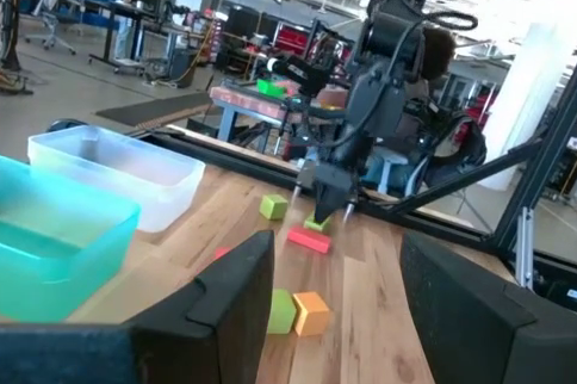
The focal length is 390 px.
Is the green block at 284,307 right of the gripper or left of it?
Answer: left
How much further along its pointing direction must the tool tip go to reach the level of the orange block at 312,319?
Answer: 207mm
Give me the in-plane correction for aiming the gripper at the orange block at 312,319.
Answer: 7mm left, 193mm down
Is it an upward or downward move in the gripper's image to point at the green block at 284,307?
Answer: down
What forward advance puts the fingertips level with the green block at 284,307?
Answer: 204mm
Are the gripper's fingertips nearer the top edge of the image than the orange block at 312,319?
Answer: yes
